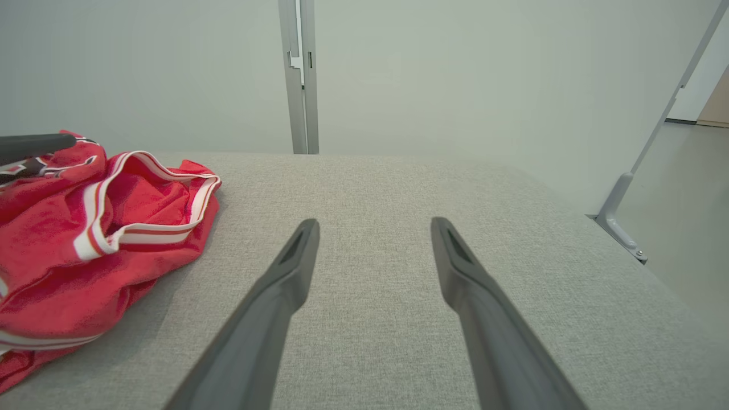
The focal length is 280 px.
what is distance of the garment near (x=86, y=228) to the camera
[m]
about 0.176 m
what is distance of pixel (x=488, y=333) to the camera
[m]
about 0.067 m
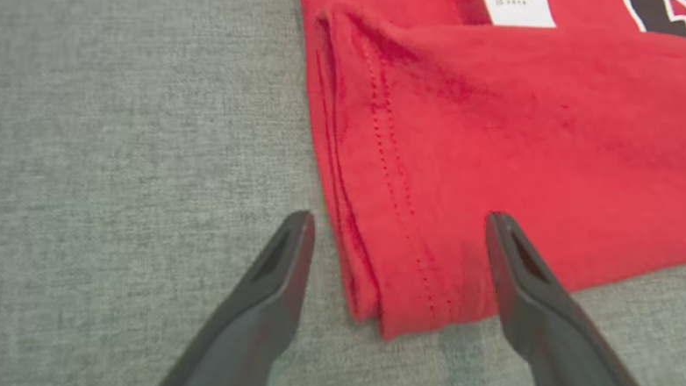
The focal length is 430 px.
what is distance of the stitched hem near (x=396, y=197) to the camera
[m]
about 0.118 m
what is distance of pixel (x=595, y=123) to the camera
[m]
about 0.133 m
